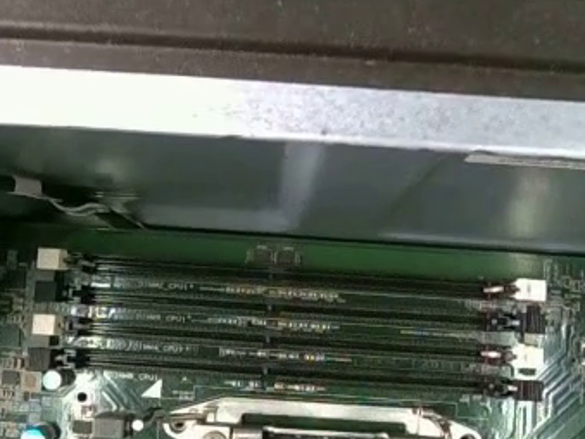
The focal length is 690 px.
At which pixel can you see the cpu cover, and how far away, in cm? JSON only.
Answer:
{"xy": [313, 422], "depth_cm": 21.6}

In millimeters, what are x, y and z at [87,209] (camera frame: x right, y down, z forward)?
(-63, -3, 208)

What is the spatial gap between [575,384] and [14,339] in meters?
0.185

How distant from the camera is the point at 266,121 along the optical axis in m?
0.079

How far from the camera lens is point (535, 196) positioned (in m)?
0.155

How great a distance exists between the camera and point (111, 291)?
21.9 cm

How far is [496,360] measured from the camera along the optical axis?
0.217 m

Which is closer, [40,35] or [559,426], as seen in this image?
[40,35]

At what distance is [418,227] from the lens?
194mm

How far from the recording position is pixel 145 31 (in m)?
0.079

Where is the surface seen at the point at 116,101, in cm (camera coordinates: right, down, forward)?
(-2.0, -1.3, 7.9)

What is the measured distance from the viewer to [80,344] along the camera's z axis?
8.44 inches

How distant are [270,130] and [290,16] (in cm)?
1.3

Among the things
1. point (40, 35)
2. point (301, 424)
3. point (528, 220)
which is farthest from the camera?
point (301, 424)

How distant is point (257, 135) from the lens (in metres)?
0.079

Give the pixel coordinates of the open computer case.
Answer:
[261, 151]

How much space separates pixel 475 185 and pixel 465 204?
18 millimetres

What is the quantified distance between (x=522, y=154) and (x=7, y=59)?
0.060 m

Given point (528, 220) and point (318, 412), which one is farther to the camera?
point (318, 412)
